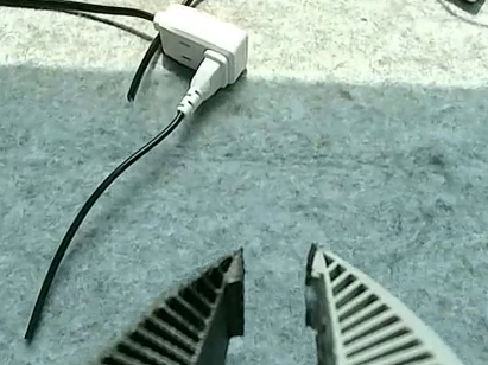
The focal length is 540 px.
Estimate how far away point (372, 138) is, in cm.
29.6
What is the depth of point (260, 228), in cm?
27.0
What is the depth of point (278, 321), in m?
0.25
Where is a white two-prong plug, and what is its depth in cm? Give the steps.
Pixel: (203, 42)
Opposite edges: (175, 61), (247, 42)
Apparent size = sqrt((247 - 175)^2 + (61 - 42)^2) = 74 px
Physical size ≈ 4.2 cm
Depth = focal length * physical size / apparent size = 540 * 4.2 / 74 = 30.6 cm
